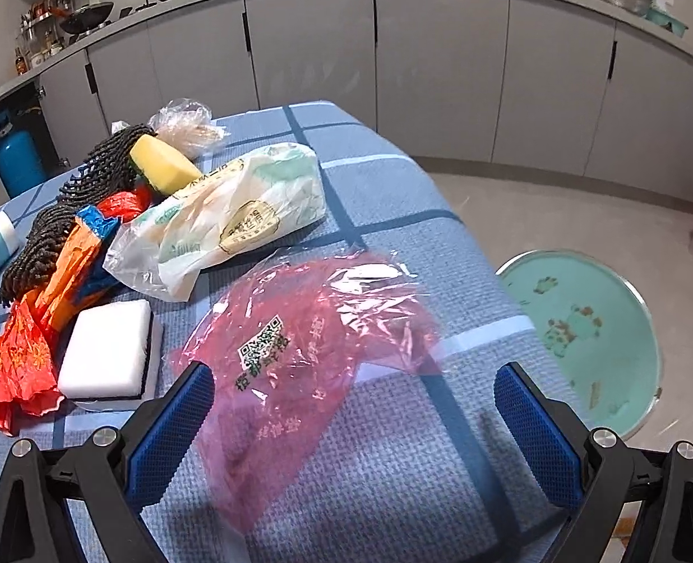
Is the pink bag seen at (312, 342) or the green bin seen at (593, 336) the nearer one? The pink bag
How far from the camera would you say the spot at pixel (148, 146) is? No need to be exact. 25 centimetres
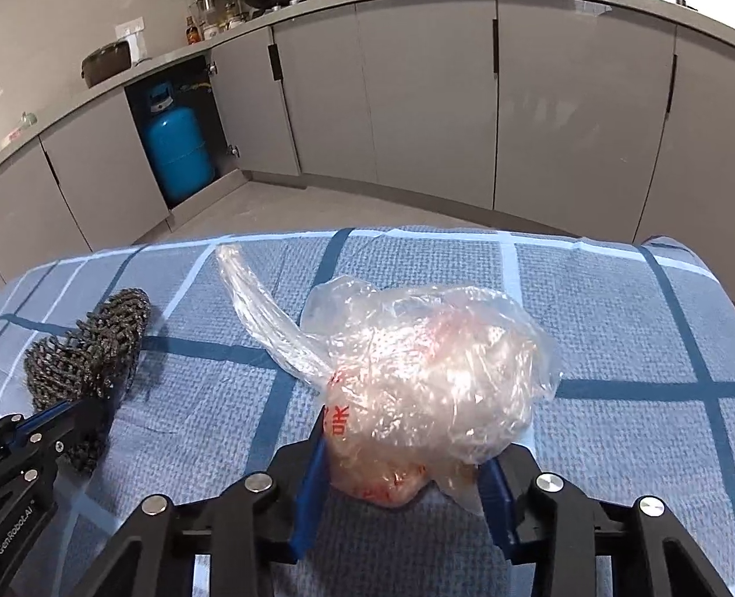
Is the spot at pixel (589, 371) or the spot at pixel (406, 85) the nearer one? The spot at pixel (589, 371)
How far from the camera would you say the spot at pixel (401, 482) is? No need to be exact. 10 centimetres
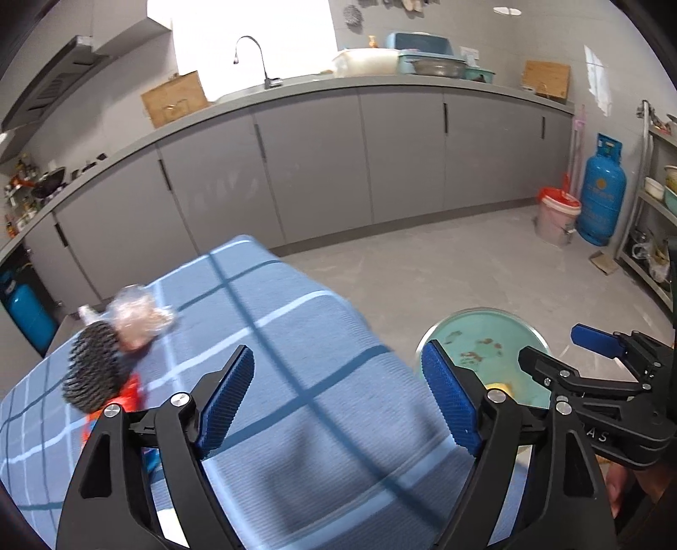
Is the spot at pixel (304, 349) or the spot at pixel (318, 173) the nearer one? The spot at pixel (304, 349)
How far from the camera would you say the spot at pixel (487, 368) is? No need to be exact. 41 centimetres
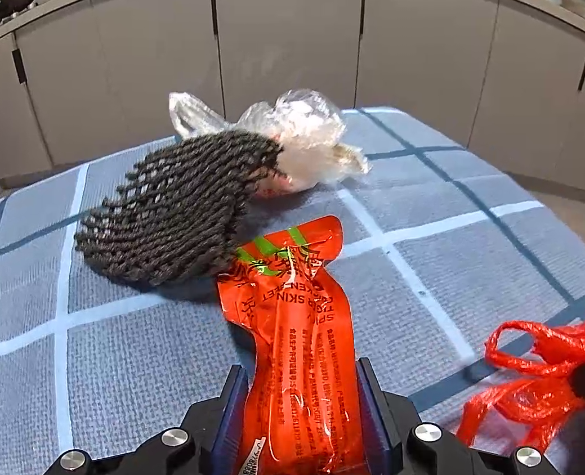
Is the long red snack wrapper seen at (300, 364) or the spot at pixel (388, 10) the nearer one? The long red snack wrapper seen at (300, 364)
How far from the camera would you say the spot at pixel (472, 246) is? No need to be exact. 22 centimetres
